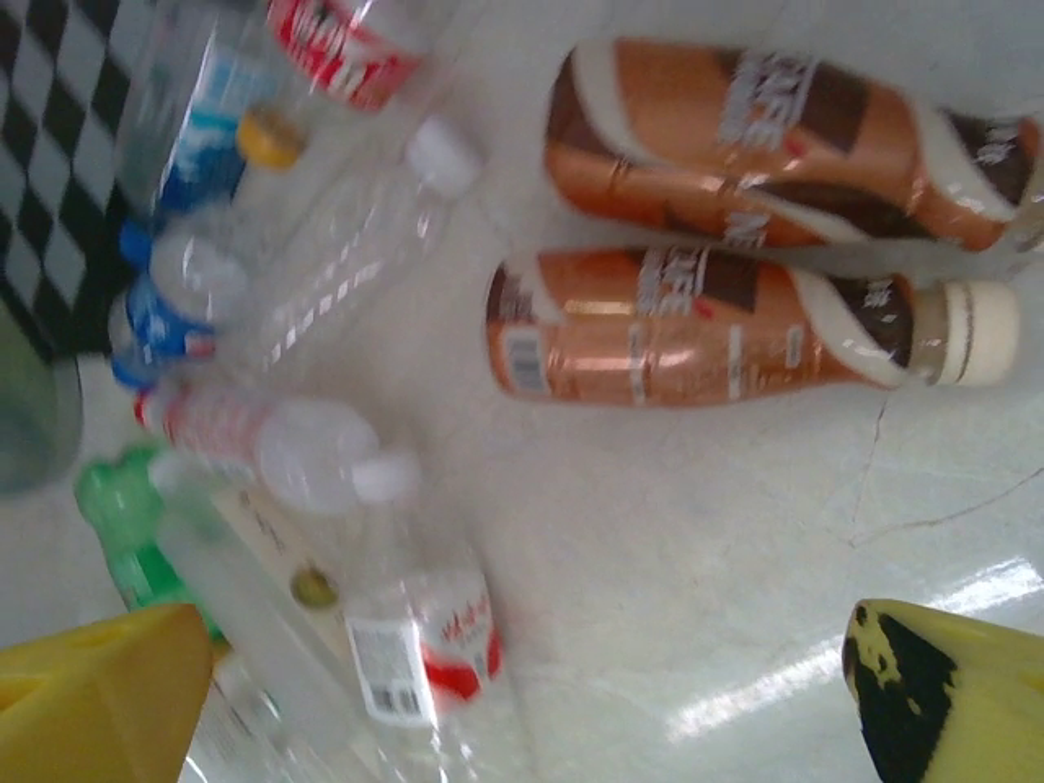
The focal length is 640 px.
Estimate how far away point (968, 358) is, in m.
0.187
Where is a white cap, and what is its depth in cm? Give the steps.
Position in the image: (981, 309)
Endpoints: (977, 385), (984, 282)
Size in the image = sqrt((984 - 977)^2 + (385 - 282)^2) = 103 px
Actual size: about 3.0 cm
Depth = focal length * actual size / size in the image = 640 * 3.0 / 103 = 18.6 cm
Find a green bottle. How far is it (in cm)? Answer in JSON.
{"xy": [118, 498], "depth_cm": 40.8}
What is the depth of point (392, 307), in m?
0.331
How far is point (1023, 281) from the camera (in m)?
0.201
